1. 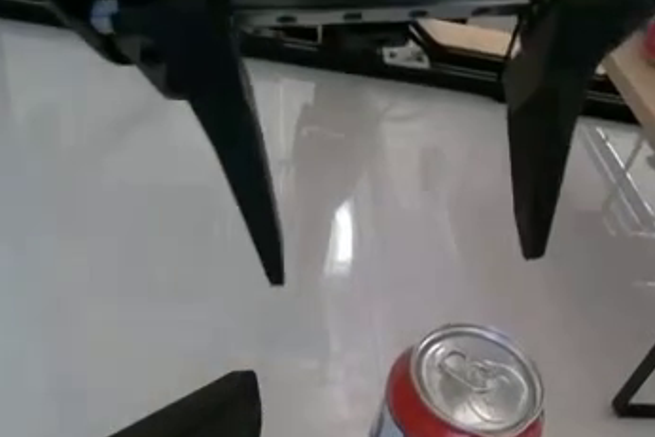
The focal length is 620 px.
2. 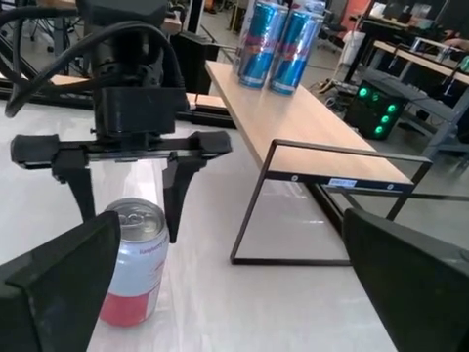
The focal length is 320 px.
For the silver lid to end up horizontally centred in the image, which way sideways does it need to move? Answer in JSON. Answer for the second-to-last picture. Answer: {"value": "left"}
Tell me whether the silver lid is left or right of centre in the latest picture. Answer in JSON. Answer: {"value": "left"}
